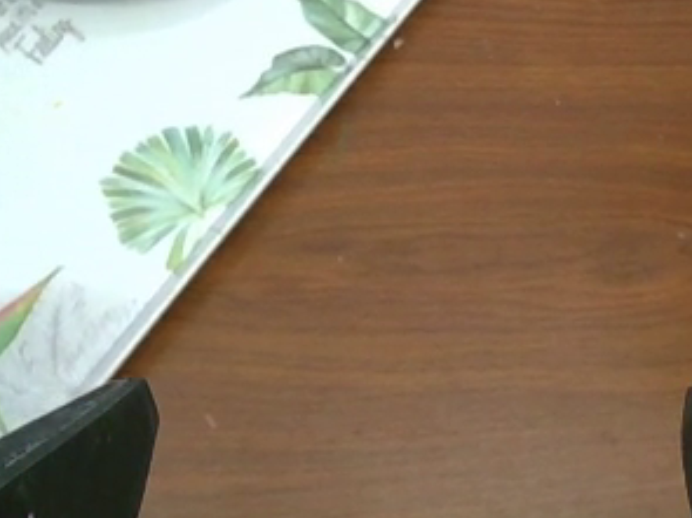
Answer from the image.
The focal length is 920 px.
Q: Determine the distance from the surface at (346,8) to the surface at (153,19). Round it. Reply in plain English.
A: The straight-line distance between the surface at (346,8) and the surface at (153,19) is 9 centimetres.
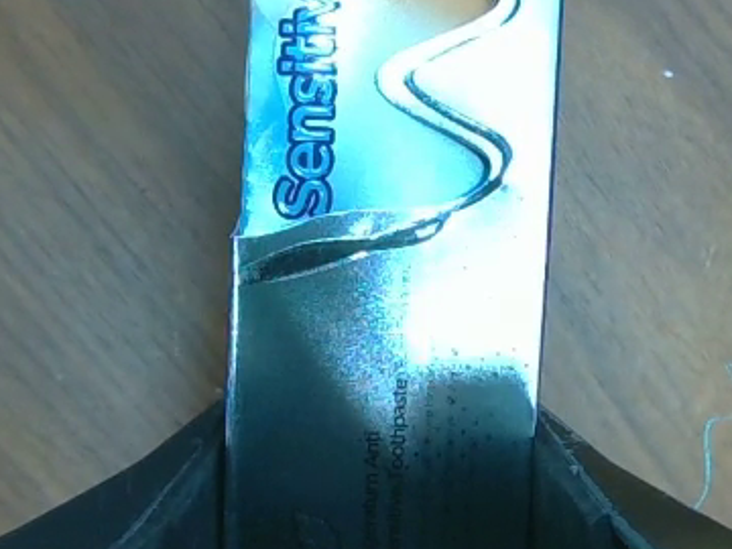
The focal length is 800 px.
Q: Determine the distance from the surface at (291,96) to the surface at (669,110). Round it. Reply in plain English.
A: The straight-line distance between the surface at (291,96) and the surface at (669,110) is 10 centimetres.
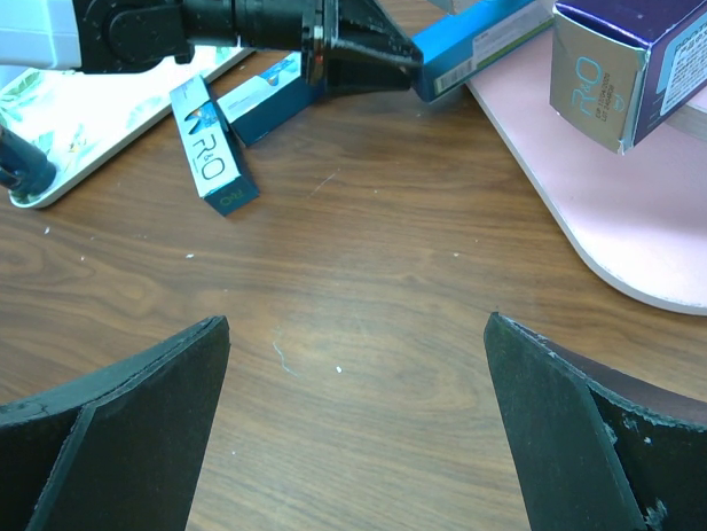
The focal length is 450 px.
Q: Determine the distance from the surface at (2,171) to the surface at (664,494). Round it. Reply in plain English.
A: The straight-line distance between the surface at (2,171) and the surface at (664,494) is 68 centimetres.
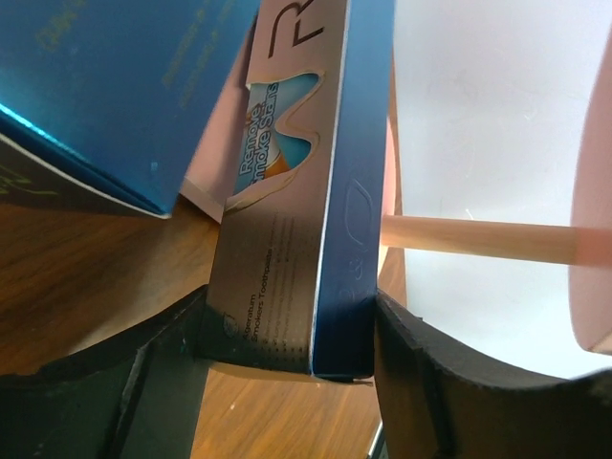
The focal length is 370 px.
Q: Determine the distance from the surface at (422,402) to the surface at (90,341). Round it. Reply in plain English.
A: The straight-line distance between the surface at (422,402) and the surface at (90,341) is 12 centimetres.
